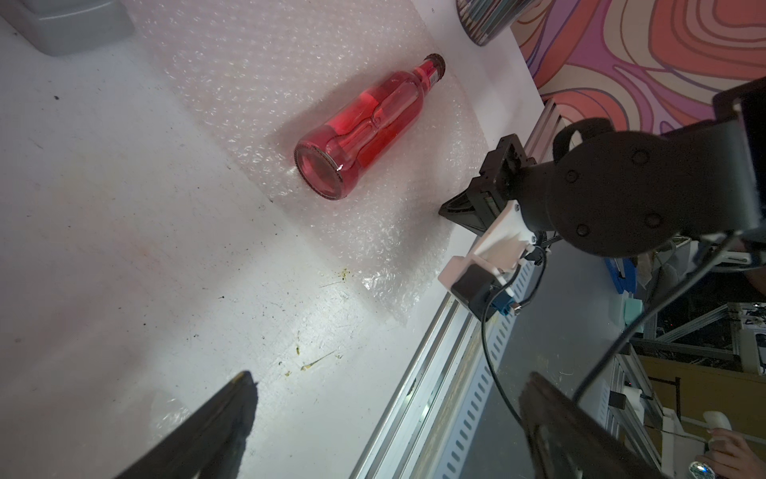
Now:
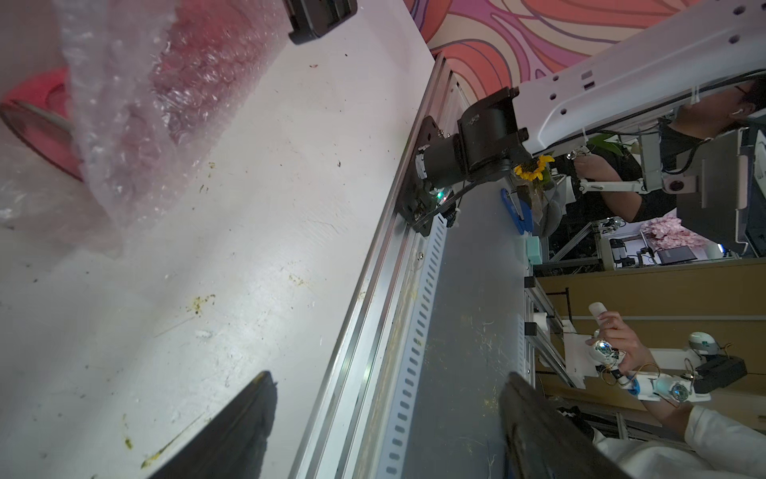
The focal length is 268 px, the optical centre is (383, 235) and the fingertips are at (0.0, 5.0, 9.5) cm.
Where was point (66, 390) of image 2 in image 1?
[277, 303]
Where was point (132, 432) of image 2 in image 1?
[300, 344]
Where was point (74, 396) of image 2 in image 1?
[280, 308]
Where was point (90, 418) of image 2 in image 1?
[284, 325]
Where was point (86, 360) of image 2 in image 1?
[288, 289]
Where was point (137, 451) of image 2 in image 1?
[300, 357]
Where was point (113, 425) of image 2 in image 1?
[292, 335]
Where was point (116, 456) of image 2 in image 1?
[291, 355]
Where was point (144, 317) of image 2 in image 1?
[317, 272]
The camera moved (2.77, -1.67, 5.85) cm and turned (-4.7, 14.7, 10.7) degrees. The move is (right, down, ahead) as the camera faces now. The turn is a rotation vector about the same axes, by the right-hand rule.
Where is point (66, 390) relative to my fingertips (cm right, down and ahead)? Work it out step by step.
Match in image 1: (277, 303)
Lens distortion: small
With the camera's turn undone = (277, 303) rotated by (4.7, -14.7, -10.7) degrees = (206, 315)
Disparity in x = 206 - 66 = 140 px
Pixels from centre = 206 - 383 = -177 px
Depth = (focal length × move right - pixels from centre × move ahead) / disparity = (268 × 2.77 - (-177) × 5.85) / 140 = (742.36 - (-1035.45)) / 140 = 1777.81 / 140 = 12.7 cm
Right of the camera ≈ -15.1 cm
Down from the camera ≈ 6.9 cm
Offset = (right, down, depth) - fingertips = (-15.1, 6.9, 12.7) - (0.0, 5.0, 9.5) = (-15.1, 1.9, 3.2) cm
If I closed now, would that point be between the fingertips? no
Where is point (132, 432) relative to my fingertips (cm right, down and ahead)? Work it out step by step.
Match in image 1: (300, 344)
Lens distortion: small
With the camera's turn undone = (300, 344) rotated by (4.7, -14.7, -10.7) degrees = (244, 351)
Disparity in x = 244 - 132 = 112 px
Pixels from centre = 244 - 383 = -139 px
Depth = (focal length × move right - pixels from centre × move ahead) / disparity = (268 × 2.77 - (-139) × 5.85) / 112 = (742.36 - (-813.15)) / 112 = 1555.51 / 112 = 13.9 cm
Right of the camera ≈ -13.1 cm
Down from the camera ≈ 9.6 cm
Offset = (right, down, depth) - fingertips = (-13.1, 9.6, 13.9) - (0.0, 5.0, 9.5) = (-13.1, 4.6, 4.4) cm
If I closed now, would that point be between the fingertips? no
